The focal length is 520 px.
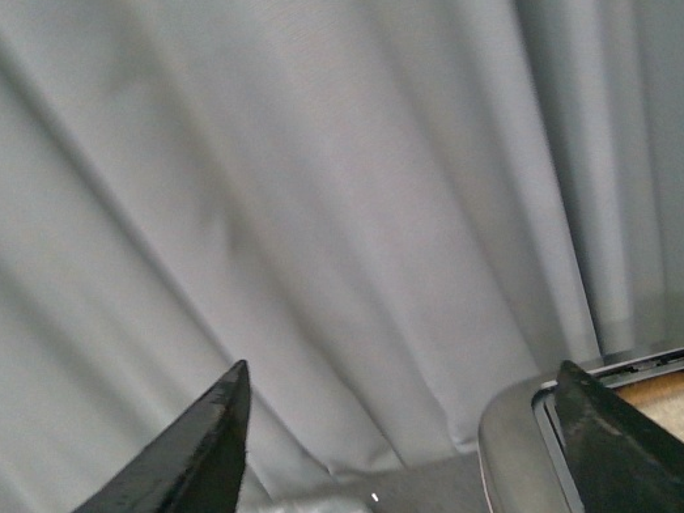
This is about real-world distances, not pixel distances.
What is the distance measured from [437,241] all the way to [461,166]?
0.064 meters

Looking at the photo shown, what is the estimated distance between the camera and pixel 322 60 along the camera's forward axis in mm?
355

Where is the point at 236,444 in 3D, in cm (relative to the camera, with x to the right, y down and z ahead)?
(-1.8, 3.2, 8.8)

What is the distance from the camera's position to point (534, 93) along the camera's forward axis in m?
0.378

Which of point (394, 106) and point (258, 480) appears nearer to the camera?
point (394, 106)

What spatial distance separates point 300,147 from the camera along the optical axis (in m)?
0.393

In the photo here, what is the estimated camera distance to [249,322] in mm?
462

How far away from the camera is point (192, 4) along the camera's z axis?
34.2 centimetres

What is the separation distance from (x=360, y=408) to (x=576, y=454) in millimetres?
473

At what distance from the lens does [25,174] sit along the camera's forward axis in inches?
15.42

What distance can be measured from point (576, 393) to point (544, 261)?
0.383 meters

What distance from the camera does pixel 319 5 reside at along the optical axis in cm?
33.7

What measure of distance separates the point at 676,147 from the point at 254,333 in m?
0.398

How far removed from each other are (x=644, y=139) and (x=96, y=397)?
0.574 metres

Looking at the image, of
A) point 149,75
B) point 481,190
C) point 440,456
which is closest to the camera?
point 149,75

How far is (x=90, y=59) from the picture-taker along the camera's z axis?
13.94 inches

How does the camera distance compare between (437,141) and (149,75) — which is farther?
(437,141)

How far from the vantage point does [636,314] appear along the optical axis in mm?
491

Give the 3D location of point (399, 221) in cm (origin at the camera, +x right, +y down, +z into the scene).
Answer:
(4.6, -2.8, 41.4)

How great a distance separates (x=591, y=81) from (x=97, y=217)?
393mm

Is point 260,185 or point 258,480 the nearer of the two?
point 260,185

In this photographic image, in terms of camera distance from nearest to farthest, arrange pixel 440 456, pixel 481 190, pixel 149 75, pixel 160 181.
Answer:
1. pixel 149 75
2. pixel 160 181
3. pixel 481 190
4. pixel 440 456

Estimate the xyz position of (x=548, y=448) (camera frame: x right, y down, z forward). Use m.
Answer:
(0.127, 0.118, 0.316)
